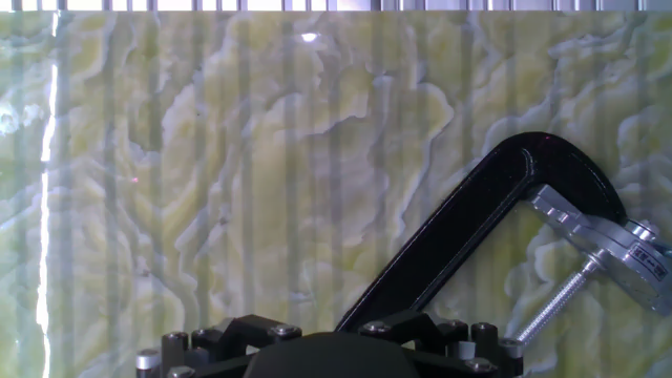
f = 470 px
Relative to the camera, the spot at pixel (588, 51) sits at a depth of 427 millimetres.
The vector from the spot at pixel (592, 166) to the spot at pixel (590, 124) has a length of 42 millimetres.
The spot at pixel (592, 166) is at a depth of 410 millimetres.
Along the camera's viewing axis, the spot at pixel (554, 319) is 425 millimetres out.
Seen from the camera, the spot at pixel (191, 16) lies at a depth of 420 millimetres.
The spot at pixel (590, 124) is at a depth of 426 millimetres.
